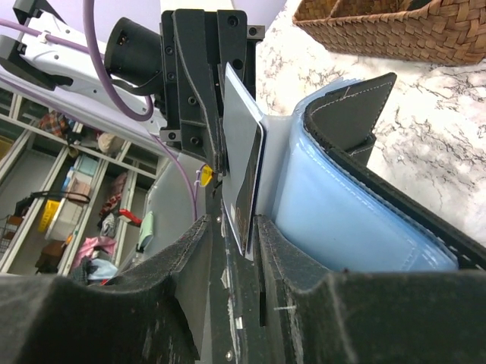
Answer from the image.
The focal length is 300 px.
How far is the basket at x=444, y=32 beyond where the jaws currently end, along the gripper axis?
17.0 cm.
How far do the fingertips need to slide left or right to match up with the basket at x=444, y=32?
Right 17.1 cm.
